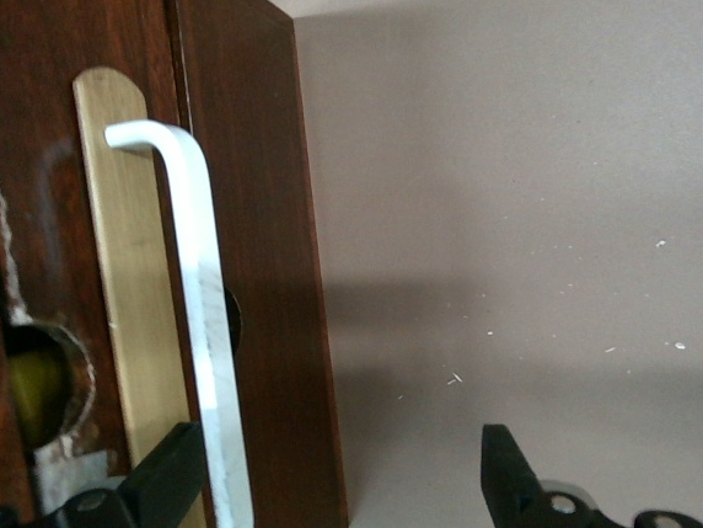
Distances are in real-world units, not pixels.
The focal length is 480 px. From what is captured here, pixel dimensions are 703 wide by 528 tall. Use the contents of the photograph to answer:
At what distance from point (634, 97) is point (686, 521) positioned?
0.695ft

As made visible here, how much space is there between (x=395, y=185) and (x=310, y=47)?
10.5 cm

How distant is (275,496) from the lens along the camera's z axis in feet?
0.823

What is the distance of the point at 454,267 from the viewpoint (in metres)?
0.284

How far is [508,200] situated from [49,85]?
21.7 centimetres

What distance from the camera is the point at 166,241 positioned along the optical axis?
188mm

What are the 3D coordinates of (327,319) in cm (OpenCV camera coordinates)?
(-1.6, 3.7, 32.3)

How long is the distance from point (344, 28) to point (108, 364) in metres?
0.235

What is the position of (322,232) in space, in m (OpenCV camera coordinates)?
(-0.019, -0.021, 0.317)

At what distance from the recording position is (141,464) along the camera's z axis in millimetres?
129

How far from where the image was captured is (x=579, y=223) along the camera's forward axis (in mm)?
253

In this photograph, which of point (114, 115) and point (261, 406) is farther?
point (261, 406)

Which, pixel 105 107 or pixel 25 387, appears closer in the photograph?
pixel 25 387

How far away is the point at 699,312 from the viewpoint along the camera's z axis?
23.4cm

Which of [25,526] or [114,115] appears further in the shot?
[114,115]

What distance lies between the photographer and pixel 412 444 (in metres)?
0.309

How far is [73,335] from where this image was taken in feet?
0.503
